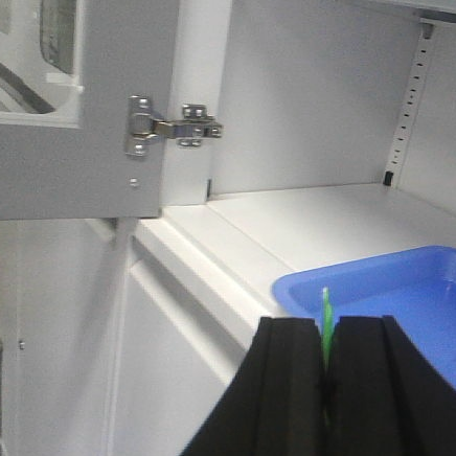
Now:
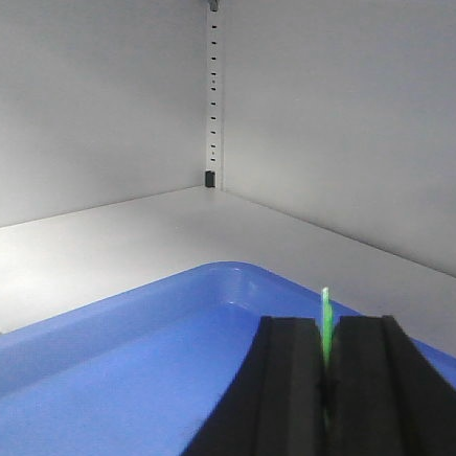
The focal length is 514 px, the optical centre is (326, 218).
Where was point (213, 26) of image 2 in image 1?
[423, 51]
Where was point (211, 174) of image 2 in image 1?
[390, 174]
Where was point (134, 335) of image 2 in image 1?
[391, 289]
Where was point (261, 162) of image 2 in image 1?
[442, 170]
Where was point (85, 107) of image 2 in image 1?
[321, 107]
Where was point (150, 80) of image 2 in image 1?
[367, 90]
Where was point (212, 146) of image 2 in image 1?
[396, 151]
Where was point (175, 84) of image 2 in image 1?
[382, 95]
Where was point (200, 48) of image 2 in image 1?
[407, 67]
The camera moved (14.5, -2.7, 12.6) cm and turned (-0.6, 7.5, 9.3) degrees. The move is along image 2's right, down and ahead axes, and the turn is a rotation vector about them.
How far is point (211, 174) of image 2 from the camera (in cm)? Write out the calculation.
Match in image 1: (390, 174)
Lens distortion: small
Without the rotation = (390, 174) rotated by (0.6, -7.5, -9.3) degrees = (314, 165)
Shift in x = 314 - 211 = 103 px
Pixels from centre = 314 - 326 = -12 px
Depth = (focal length * move right - pixels from centre * move ahead) / shift = (514 * 14.5 - (-12) * 12.6) / 103 = (7453 - (-151.2)) / 103 = 7604.2 / 103 = 73.8 cm
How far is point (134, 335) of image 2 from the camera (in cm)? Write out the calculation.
Match in image 1: (391, 289)
Lens distortion: small
Without the rotation = (391, 289) rotated by (0.6, -7.5, -9.3) degrees = (334, 277)
Shift in x = 334 - 134 = 200 px
Pixels from centre = 334 - 326 = 8 px
Depth = (focal length * move right - pixels from centre * move ahead) / shift = (514 * 14.5 - 8 * 12.6) / 200 = (7453 - 100.8) / 200 = 7352.2 / 200 = 36.8 cm
